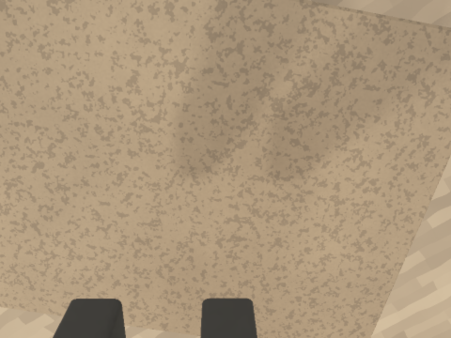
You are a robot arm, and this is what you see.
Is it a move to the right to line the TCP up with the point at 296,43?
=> yep
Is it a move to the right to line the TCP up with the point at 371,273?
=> yep
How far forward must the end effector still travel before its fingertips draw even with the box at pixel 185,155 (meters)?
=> About 0.042m.
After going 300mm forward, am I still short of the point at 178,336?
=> nope
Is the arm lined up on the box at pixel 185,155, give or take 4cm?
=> yep
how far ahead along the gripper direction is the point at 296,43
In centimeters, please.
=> 4.2cm along the approach axis.
